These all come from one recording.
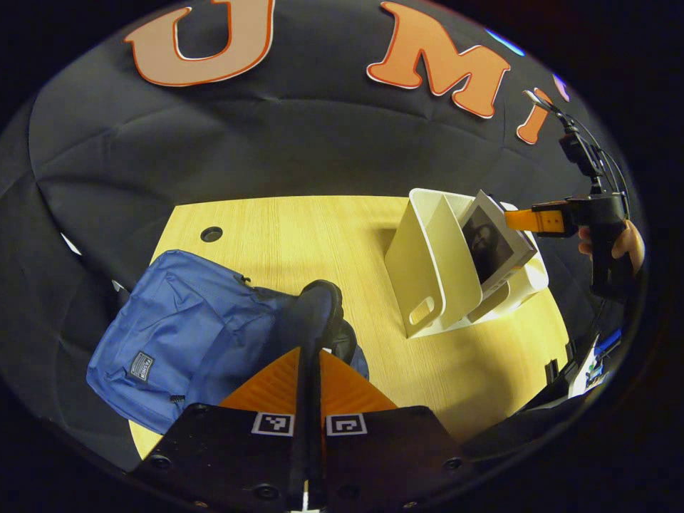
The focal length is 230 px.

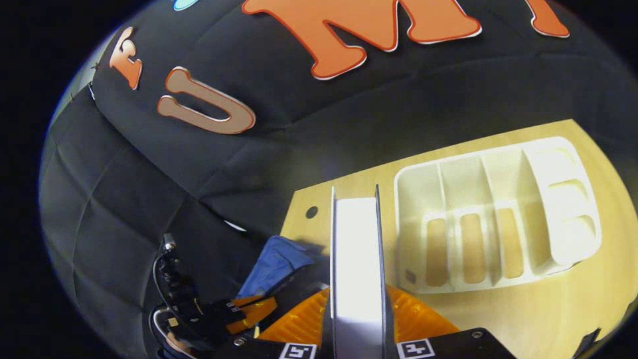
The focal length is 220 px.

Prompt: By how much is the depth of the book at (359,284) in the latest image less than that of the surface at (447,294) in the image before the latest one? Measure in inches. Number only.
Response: 12.2

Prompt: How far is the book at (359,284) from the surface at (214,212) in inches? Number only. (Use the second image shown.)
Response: 37.1

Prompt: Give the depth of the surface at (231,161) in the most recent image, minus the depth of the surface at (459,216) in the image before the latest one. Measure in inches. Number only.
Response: 8.4

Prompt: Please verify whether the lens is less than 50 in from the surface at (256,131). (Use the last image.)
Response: Yep

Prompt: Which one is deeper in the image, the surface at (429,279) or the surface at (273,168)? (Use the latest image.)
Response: surface at (273,168)

